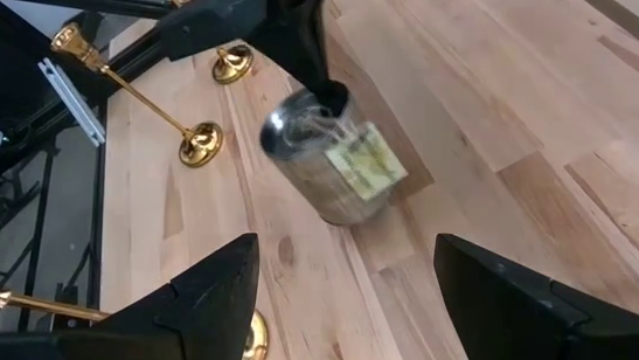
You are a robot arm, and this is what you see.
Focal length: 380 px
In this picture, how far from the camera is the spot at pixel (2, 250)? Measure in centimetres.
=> 221.8 cm
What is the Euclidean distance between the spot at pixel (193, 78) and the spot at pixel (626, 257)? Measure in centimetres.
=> 55.4 cm
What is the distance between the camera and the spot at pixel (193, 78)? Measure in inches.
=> 22.7 in
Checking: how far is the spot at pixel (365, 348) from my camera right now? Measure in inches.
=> 11.6 in
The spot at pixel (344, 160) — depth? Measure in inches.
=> 10.0 in
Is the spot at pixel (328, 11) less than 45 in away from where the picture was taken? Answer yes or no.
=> yes
